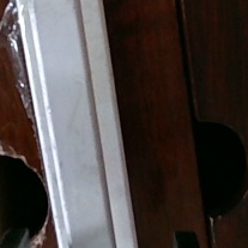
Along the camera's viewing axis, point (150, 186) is 18.7 cm out.
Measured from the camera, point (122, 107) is 17.7 cm away.
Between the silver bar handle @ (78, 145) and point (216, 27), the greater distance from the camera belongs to point (216, 27).
